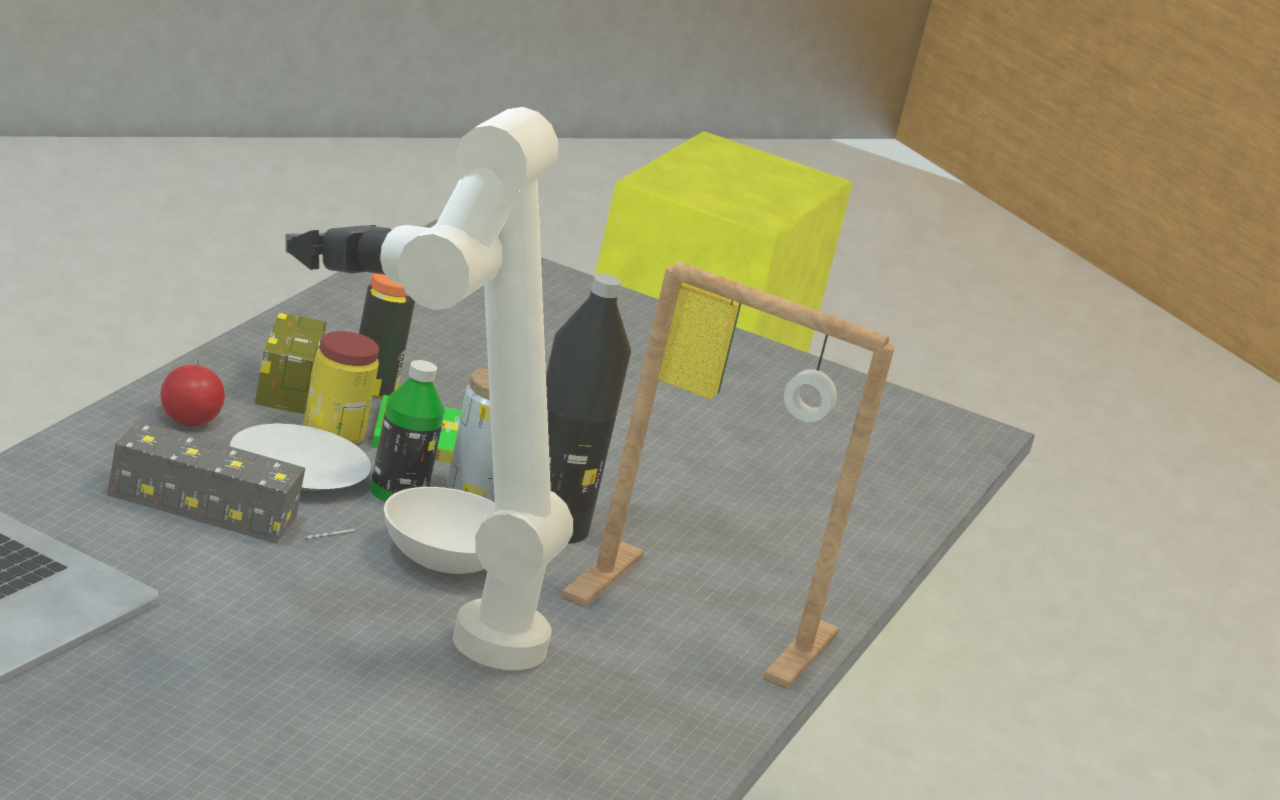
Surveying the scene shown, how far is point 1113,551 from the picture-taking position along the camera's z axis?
18.404 feet

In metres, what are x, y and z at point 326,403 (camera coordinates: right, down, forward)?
(-0.366, 0.004, 3.275)

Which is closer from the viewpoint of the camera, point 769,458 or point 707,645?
point 707,645

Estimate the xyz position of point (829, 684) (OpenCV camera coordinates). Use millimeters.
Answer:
(206, 309, 3048)

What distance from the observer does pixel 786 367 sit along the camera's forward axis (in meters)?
3.830

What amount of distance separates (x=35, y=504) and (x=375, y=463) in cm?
39.8

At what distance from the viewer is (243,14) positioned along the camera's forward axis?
258.62 inches

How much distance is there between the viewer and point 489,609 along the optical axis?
2.901 meters

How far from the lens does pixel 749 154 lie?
498.9 centimetres

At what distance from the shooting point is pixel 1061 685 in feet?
16.495

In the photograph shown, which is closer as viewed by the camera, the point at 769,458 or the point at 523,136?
the point at 523,136

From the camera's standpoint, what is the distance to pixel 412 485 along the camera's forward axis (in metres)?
3.188

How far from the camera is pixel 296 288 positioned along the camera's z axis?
5939 millimetres

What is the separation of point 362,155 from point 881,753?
265.4cm

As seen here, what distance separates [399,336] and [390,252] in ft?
2.202

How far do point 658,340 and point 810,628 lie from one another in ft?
1.163

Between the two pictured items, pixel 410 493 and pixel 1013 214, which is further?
pixel 1013 214

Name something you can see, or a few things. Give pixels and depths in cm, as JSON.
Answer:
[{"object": "jar", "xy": [342, 385], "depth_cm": 326.3}, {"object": "bottle", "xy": [409, 434], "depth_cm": 315.9}]
